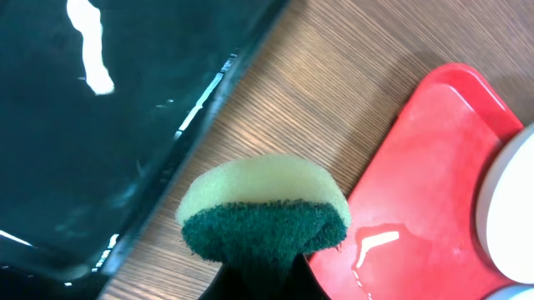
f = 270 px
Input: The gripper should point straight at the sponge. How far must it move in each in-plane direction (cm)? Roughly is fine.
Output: 0cm left / 3cm up.
